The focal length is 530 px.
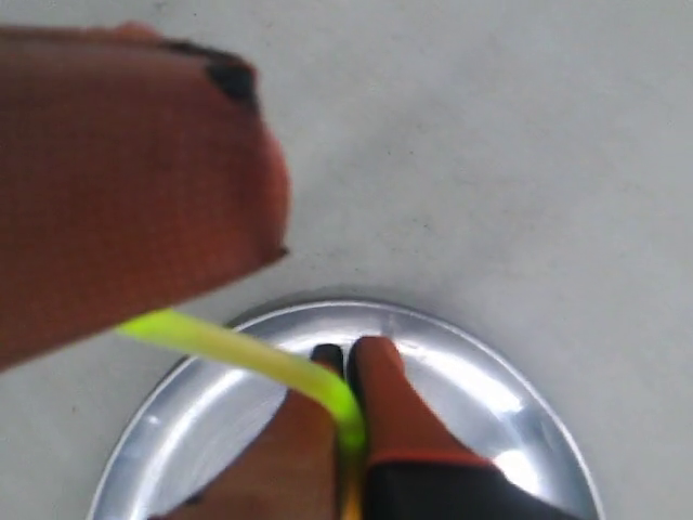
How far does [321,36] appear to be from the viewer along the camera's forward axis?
346mm

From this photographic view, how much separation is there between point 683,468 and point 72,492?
0.321 m

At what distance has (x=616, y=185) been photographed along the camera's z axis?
1.024ft

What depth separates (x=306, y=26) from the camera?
1.143ft

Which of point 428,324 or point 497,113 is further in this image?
point 497,113

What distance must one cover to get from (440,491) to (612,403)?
0.264m

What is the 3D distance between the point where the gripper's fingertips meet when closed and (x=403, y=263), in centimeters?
19.1

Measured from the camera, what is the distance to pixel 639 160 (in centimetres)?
31.5

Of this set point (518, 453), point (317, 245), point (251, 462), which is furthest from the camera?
point (317, 245)

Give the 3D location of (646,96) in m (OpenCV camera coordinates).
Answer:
(0.182, -0.085, 0.324)

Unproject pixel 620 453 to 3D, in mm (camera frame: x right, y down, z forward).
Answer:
(143, 112, 280)

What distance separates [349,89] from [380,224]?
0.090m

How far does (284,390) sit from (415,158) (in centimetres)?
15.4

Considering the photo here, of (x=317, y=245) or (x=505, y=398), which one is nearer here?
(x=505, y=398)

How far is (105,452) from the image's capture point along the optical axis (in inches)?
11.46

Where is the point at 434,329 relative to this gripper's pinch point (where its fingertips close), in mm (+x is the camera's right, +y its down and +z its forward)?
(47, 16, 167)

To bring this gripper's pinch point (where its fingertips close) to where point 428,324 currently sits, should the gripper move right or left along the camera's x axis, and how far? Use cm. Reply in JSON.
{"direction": "right", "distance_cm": 4.3}

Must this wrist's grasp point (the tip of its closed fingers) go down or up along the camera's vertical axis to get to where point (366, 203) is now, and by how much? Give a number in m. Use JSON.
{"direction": "up", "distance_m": 0.054}

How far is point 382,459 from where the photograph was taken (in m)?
0.073

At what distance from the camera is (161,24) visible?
35.5 cm

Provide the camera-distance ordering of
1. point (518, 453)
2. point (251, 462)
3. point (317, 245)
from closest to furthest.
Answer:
point (251, 462)
point (518, 453)
point (317, 245)

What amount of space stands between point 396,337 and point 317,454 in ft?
0.724

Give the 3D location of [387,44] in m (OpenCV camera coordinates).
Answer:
(0.027, -0.123, 0.342)

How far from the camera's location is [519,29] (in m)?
0.339

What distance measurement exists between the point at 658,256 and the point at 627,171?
52 mm

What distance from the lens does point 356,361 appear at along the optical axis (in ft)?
0.343
